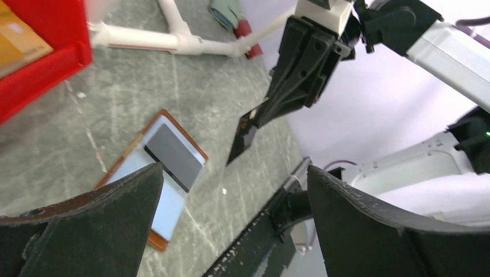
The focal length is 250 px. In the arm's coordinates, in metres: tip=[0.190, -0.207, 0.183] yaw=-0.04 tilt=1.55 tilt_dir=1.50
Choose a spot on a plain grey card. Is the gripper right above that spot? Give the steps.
Plain grey card: at (166, 148)
Spot straight below the gripper: (86, 223)
Error right in the picture ≈ 0.055 m
Error up in the picture ≈ 0.110 m
Picture right, in the arm's axes = (cos(yaw), sin(yaw)) = (cos(-0.04), sin(-0.04)) = (0.999, -0.040)
Picture up, in the arm's axes = (-sin(yaw), cos(yaw)) = (0.040, 0.999)
Move = error right × picture right + error up × picture up = 0.055 × (0.999, -0.040) + 0.110 × (0.040, 0.999) = (0.059, 0.108) m
Target = tip + move = (0.190, -0.207) + (0.059, 0.108) = (0.249, -0.099) m
Distance to move = √(0.059² + 0.108²) = 0.123 m
Lined up (within 0.02 m)? 0.123 ≥ 0.02, so no
